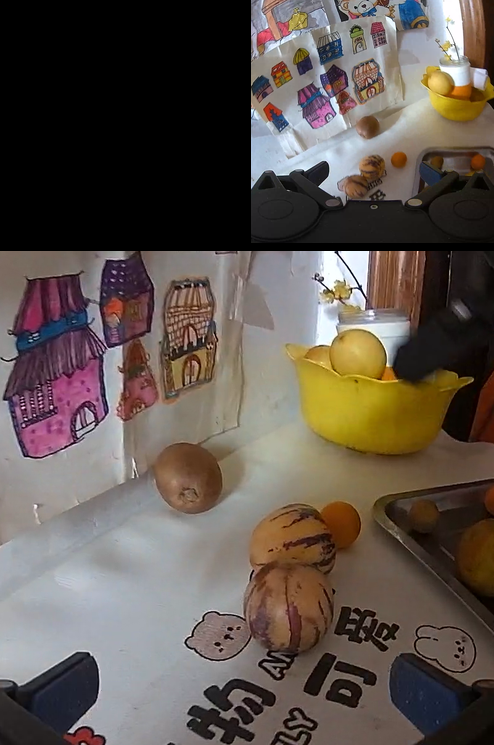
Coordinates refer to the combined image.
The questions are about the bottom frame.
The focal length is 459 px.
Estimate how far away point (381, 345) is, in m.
0.406
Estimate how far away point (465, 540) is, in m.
0.278
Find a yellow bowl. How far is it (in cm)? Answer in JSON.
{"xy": [370, 415], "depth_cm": 43.9}
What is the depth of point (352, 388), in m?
0.422
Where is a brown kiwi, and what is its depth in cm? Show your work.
Position in the image: (188, 477)
Endpoints: (175, 442), (201, 513)
Span in pixels = √((201 − 175)² + (513 − 442)²) = 76 px
True span ≈ 5.8 cm
Distance = focal length × true span / span in pixels = 459 × 5.8 / 76 = 35.0 cm
